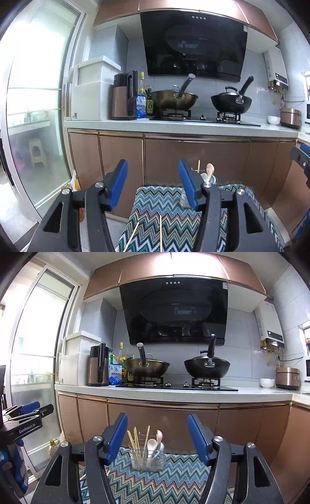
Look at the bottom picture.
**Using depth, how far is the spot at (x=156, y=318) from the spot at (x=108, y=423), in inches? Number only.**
29.9

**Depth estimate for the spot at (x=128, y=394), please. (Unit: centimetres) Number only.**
56.0

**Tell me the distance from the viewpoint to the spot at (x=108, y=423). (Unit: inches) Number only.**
23.8

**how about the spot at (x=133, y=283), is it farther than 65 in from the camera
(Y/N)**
N.

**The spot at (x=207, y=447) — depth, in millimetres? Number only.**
70

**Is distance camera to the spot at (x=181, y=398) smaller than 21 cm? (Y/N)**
N.

